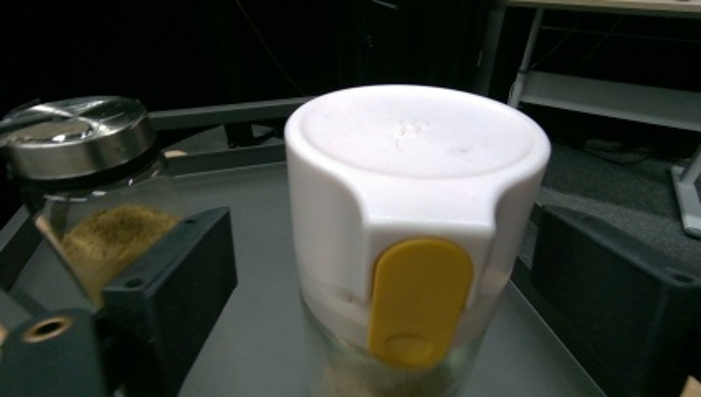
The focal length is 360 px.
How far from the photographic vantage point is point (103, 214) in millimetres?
150

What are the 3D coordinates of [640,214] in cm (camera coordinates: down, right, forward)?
(7.8, 140.8, 172.7)

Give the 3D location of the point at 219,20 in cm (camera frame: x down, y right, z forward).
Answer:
(-57.3, -42.3, 115.5)

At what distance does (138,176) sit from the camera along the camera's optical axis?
15.3cm

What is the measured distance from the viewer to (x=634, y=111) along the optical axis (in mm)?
1844

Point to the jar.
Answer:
(414,189)

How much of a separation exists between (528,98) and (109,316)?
2.384 m

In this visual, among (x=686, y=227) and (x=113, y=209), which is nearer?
(x=113, y=209)

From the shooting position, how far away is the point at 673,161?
6.791ft

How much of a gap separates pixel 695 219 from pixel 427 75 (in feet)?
4.765

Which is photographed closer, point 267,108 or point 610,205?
point 267,108

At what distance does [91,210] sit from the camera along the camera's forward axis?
14.8cm

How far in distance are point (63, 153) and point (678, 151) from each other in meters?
2.757

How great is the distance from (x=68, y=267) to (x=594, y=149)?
2.655m

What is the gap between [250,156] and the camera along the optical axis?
0.353 m

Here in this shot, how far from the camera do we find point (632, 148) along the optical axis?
84.62 inches

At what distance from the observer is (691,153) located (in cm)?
200.6
